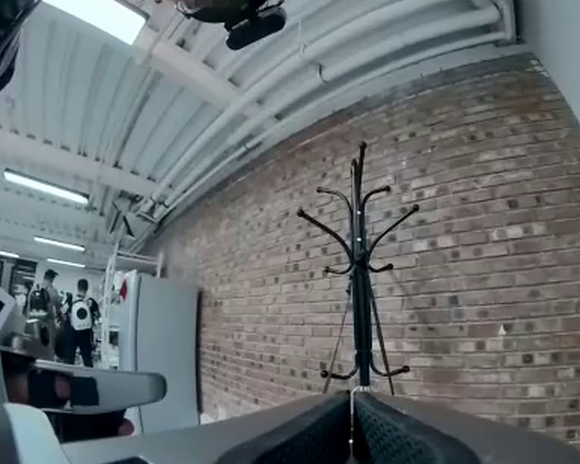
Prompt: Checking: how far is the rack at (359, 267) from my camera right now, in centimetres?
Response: 66.1 centimetres

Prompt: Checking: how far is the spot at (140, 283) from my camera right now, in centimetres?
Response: 163.6 centimetres

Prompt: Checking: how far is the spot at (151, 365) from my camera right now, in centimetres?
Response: 148.4 centimetres

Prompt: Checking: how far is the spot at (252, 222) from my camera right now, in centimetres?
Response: 172.7 centimetres

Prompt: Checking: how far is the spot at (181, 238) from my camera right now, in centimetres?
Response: 275.4 centimetres

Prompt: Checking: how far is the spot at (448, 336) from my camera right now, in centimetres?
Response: 63.0 centimetres

